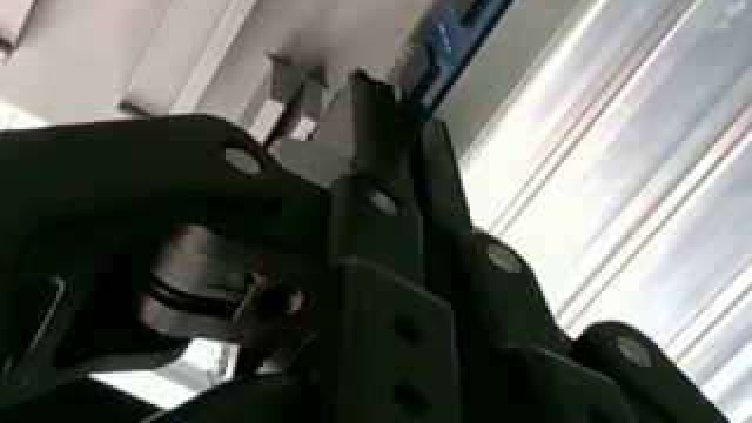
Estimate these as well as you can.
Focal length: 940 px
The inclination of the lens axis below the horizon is 59 degrees.
